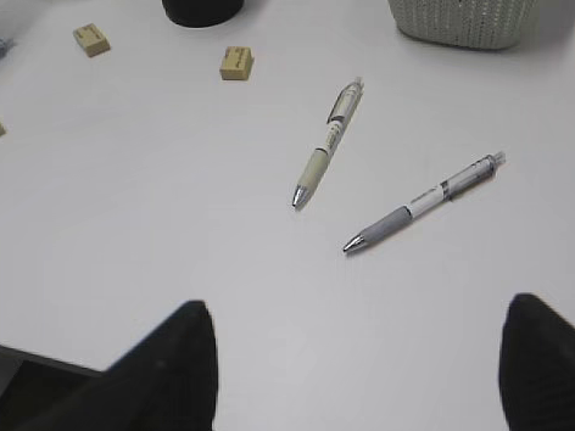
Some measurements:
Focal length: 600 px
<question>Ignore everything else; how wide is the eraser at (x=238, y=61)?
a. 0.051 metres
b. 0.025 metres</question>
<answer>b.</answer>
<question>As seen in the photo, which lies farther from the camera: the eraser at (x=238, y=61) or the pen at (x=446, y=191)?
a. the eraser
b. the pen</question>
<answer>a.</answer>
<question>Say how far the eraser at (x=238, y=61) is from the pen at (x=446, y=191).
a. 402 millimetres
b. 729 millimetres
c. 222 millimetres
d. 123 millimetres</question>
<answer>c.</answer>
